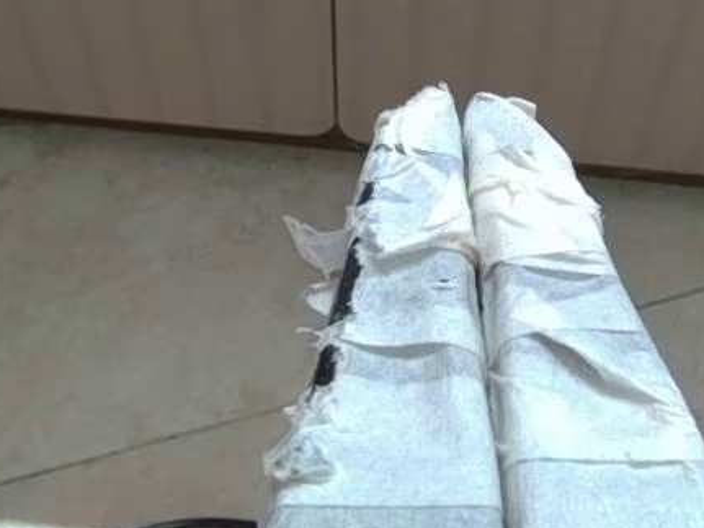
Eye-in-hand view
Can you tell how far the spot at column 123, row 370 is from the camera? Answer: 84.2 cm.
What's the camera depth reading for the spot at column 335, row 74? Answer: 83.7 cm.
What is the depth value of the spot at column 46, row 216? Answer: 92.6 cm.
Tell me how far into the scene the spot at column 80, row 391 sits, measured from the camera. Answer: 83.1 cm.
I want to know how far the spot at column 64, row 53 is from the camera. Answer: 85.9 cm.
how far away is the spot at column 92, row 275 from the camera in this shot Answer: 89.2 cm.
